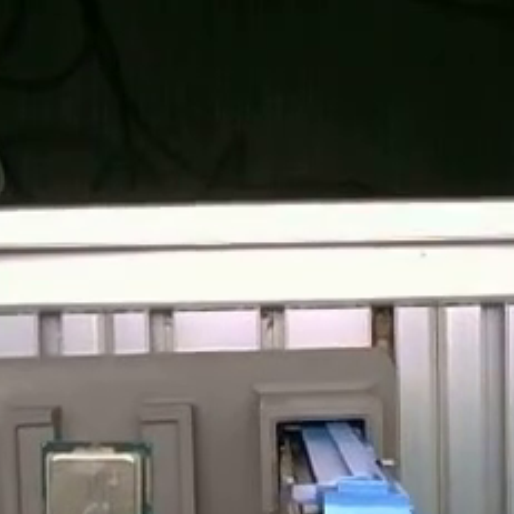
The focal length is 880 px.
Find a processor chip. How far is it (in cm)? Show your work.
Location: (96, 481)
Opposite edges: (45, 497), (145, 497)
Apparent span = 145 - 45 = 100 px
Actual span ≈ 3.4 cm
Depth = focal length × actual span / apparent span = 880 × 3.4 / 100 = 29.9 cm
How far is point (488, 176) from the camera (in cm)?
115.2
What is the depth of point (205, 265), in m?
0.316
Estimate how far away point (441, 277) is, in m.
0.318
